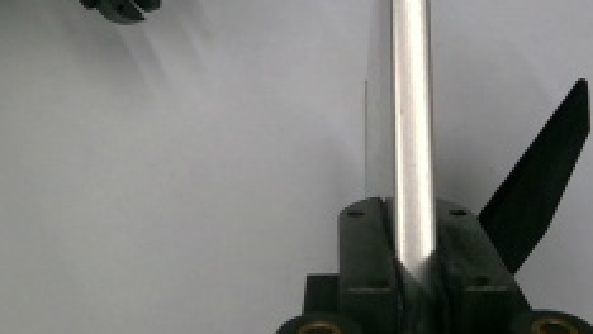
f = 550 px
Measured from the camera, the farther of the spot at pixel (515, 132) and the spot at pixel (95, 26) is the spot at pixel (95, 26).
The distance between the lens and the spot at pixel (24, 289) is 279 mm.
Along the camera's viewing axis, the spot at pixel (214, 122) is 292 mm out.
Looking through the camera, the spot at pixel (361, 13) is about 301 mm away.
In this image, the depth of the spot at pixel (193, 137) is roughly 291 mm.
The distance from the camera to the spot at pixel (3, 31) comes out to 319 mm.
